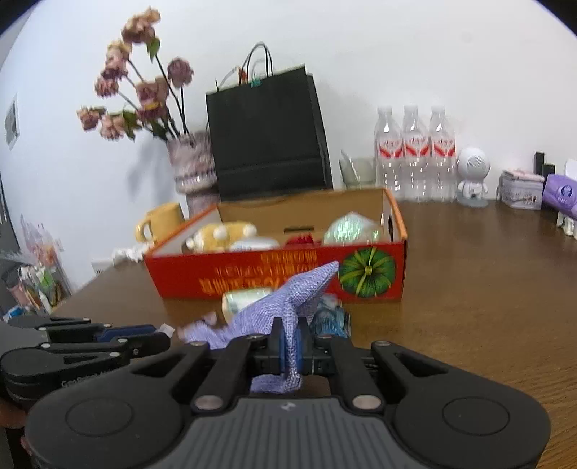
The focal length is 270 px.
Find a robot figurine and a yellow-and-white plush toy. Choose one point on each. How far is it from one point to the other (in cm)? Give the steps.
Robot figurine: pixel (473, 166), depth ~ 46.1 cm
Yellow-and-white plush toy: pixel (215, 236), depth ~ 36.3 cm
Offset in the image plane ~ 53.6 cm
Depth offset = 46.1 - 36.3 = 9.8 cm
Total distance = sqrt(offset in the image plane**2 + depth offset**2) = sqrt(53.6**2 + 9.8**2) = 54.5 cm
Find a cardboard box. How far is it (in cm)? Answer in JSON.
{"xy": [179, 276], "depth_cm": 32.9}
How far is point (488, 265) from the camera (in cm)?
28.9
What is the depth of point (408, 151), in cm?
51.2
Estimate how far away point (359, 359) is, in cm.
7.8
